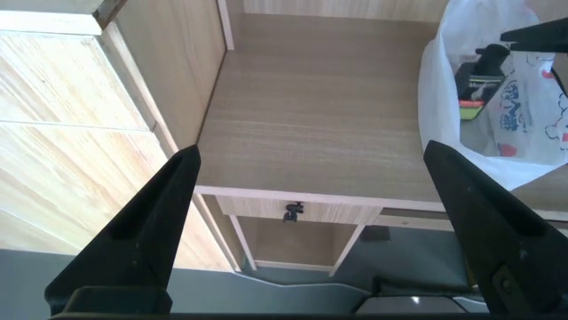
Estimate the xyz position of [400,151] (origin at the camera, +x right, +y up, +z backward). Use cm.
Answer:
(19.0, 2.4, -47.1)

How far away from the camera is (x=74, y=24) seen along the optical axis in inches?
9.23

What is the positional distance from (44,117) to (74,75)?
10.6cm

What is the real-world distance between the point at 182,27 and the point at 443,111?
1.236ft

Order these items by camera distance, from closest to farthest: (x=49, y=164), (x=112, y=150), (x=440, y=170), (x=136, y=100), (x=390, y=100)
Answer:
(x=440, y=170)
(x=136, y=100)
(x=112, y=150)
(x=49, y=164)
(x=390, y=100)

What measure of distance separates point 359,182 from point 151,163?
302 millimetres

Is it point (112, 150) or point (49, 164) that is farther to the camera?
point (49, 164)

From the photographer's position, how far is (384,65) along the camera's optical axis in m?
0.587

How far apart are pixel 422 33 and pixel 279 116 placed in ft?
1.337

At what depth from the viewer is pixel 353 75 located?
22.36 inches

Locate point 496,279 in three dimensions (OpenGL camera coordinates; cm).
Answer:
(6.3, -3.3, -8.5)

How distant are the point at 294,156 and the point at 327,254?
0.597m

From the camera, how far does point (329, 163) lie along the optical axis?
454 millimetres

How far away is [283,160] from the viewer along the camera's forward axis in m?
0.456

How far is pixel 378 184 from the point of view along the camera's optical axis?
17.15 inches

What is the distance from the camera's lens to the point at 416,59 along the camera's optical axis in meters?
0.599

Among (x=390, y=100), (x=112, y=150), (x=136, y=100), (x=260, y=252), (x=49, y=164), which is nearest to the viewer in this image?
(x=136, y=100)

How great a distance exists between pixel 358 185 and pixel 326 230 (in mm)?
593

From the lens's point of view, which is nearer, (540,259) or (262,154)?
(540,259)

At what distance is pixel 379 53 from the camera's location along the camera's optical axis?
60.5 centimetres

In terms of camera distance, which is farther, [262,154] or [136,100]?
[262,154]

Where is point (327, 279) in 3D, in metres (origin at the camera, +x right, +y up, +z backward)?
(0.154, -0.398, -1.025)

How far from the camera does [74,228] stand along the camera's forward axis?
704mm
